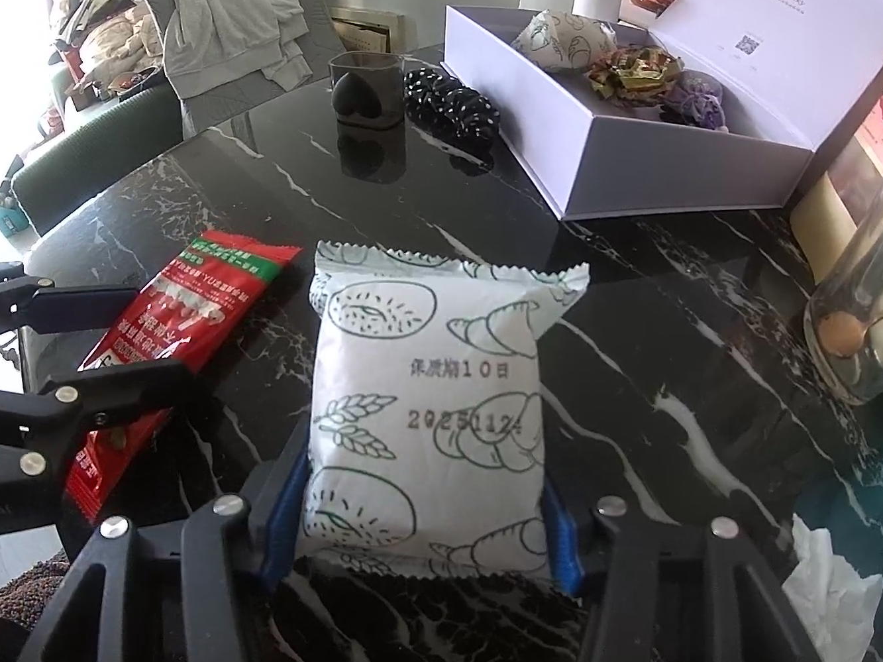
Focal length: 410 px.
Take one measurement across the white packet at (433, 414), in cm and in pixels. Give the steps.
Actual size ≈ 5.2 cm
Endpoints: (312, 404), (541, 423)
Size in the image = √((541 - 312)² + (423 - 404)²) = 230 px
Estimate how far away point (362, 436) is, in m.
0.083
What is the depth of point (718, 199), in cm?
19.7
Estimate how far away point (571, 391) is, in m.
0.138
